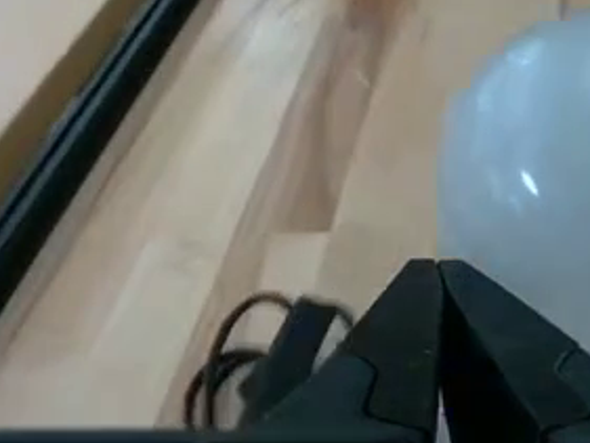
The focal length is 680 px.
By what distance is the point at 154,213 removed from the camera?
0.33m

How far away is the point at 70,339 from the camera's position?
300mm

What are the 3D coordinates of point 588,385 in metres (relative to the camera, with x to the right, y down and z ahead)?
(0.028, 0.016, 0.063)

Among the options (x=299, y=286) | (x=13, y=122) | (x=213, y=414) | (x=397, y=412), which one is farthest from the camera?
(x=13, y=122)

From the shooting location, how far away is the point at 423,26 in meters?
0.36

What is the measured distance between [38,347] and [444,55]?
9.13 inches

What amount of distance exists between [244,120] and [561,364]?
303 millimetres

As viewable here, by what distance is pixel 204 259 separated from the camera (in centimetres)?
30.3

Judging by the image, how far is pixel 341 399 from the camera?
0.06 metres

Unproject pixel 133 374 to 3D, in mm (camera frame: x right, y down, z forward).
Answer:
(-61, 59, 276)

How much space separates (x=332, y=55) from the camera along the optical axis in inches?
14.63

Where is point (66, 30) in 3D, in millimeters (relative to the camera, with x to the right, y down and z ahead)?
(-156, -132, 480)

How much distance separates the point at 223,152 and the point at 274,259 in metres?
0.08

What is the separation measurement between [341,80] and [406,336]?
11.45 inches

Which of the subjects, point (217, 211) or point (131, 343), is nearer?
point (131, 343)

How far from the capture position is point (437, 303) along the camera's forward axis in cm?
8.6

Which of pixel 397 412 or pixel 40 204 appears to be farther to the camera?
pixel 40 204

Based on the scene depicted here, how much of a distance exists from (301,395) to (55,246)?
0.986 ft

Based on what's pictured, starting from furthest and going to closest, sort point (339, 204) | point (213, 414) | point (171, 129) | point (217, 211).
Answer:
1. point (171, 129)
2. point (217, 211)
3. point (339, 204)
4. point (213, 414)

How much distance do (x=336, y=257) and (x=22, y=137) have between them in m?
0.24

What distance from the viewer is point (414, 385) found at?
0.213ft

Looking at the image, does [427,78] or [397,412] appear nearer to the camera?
[397,412]

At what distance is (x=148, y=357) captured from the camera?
279 millimetres
